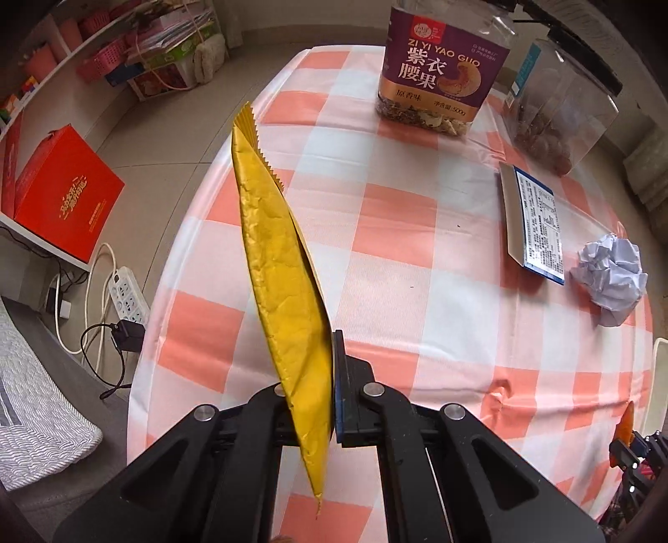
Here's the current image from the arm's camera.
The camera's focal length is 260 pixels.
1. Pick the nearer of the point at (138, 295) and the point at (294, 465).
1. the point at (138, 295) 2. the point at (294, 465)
2
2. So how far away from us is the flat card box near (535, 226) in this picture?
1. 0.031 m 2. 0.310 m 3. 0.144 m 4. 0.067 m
3
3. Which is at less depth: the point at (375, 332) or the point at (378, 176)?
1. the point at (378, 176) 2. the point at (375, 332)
2
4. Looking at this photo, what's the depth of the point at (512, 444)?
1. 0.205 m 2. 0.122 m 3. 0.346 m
2
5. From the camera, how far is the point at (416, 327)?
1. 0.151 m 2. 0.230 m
1
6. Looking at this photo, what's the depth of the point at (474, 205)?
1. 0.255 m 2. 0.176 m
2
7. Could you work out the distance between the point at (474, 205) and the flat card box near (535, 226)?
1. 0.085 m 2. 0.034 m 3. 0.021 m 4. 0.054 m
4
